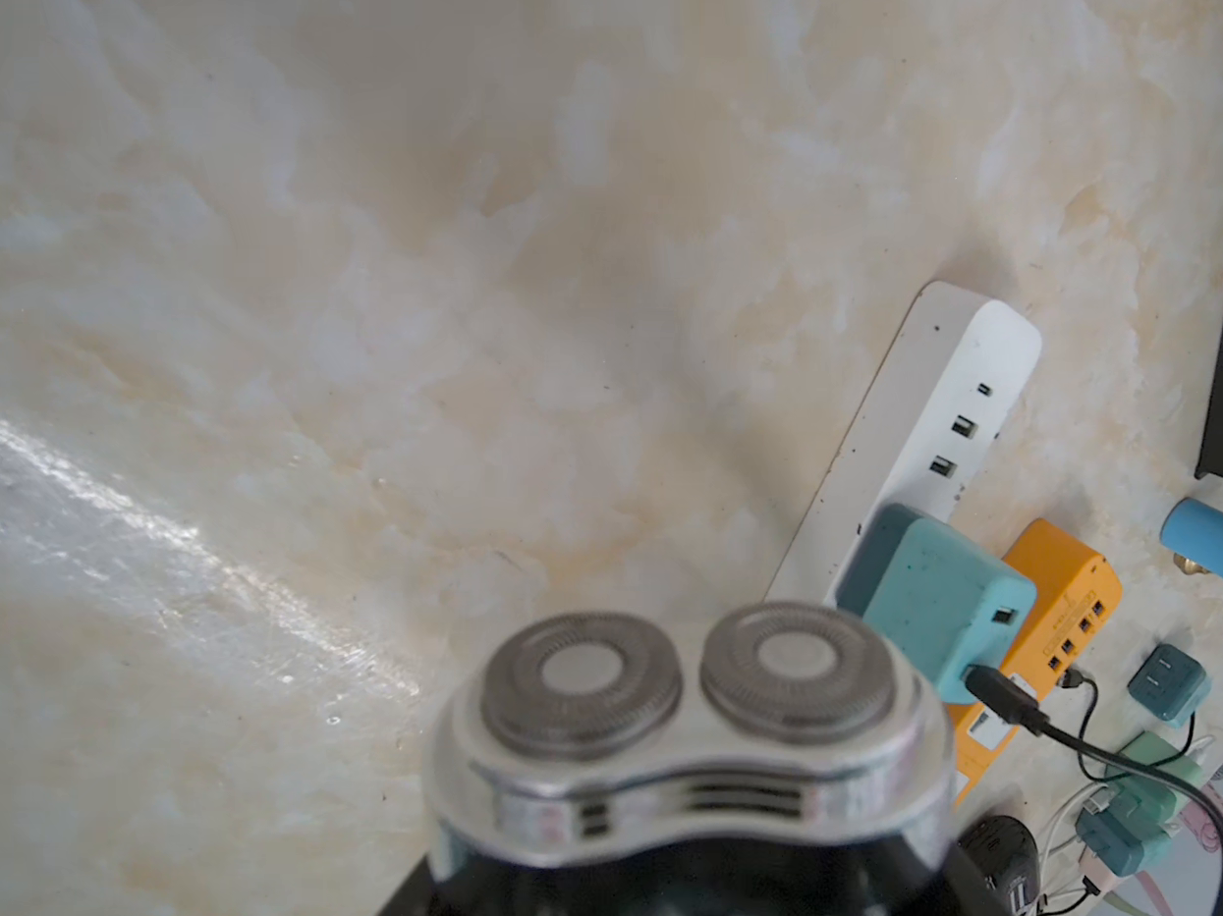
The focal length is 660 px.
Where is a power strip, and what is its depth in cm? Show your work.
Pixel: (964, 355)
Edge pixels: (847, 431), (962, 491)
Apparent size = sqrt((962 - 847)^2 + (491 - 431)^2) = 130 px
True size ≈ 4.4 cm
Distance from the camera = focal length * true size / apparent size = 660 * 4.4 / 130 = 22.3 cm
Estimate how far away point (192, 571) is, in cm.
15.2
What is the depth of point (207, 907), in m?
0.188
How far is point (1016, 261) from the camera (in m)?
0.235
